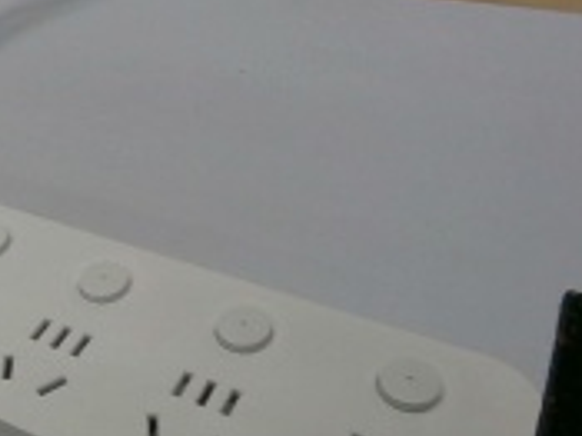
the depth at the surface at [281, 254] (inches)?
Around 9.9 in

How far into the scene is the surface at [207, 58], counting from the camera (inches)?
Around 14.1 in

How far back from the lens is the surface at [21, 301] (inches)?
Around 7.4 in

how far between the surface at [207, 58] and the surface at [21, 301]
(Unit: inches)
Around 7.9 in

